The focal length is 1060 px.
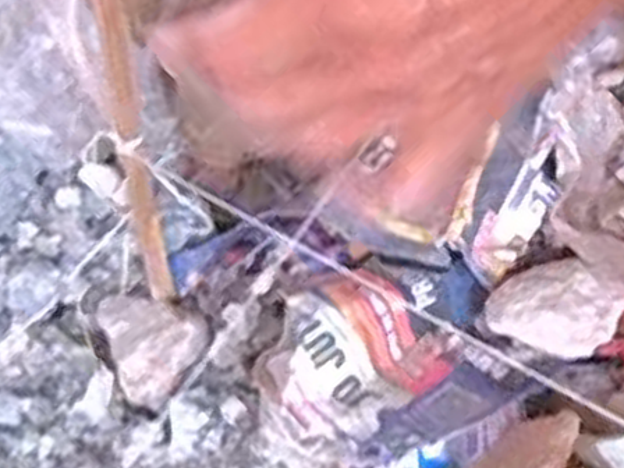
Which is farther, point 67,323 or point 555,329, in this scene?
point 67,323

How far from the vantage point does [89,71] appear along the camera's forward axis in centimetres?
43.8

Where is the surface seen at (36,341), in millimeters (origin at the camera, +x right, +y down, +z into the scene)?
(-110, 43, 429)

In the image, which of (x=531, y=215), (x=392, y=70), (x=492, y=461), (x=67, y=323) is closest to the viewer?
(x=392, y=70)

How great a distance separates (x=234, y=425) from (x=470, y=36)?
182 mm

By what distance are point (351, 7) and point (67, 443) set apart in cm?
21.7

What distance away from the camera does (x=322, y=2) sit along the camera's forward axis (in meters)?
0.254

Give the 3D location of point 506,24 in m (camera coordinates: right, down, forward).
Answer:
(0.049, -0.053, 0.268)

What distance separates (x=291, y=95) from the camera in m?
0.281

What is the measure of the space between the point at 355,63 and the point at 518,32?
42mm

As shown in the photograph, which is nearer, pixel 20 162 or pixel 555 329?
pixel 555 329

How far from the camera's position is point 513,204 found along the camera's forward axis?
0.399m

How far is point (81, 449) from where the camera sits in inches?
15.53

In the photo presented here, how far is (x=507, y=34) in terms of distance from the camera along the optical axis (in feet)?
0.882

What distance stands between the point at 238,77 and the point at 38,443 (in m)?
0.185

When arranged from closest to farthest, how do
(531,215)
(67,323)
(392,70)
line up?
(392,70), (531,215), (67,323)

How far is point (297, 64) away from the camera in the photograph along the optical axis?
10.65 inches

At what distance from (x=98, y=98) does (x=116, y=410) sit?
129 millimetres

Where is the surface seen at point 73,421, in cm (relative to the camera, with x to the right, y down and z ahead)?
(-9.0, 7.1, 40.5)

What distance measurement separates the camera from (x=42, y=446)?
1.287ft

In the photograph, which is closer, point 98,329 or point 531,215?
point 531,215

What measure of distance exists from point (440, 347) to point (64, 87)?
7.80 inches

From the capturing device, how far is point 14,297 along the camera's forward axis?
1.425 ft
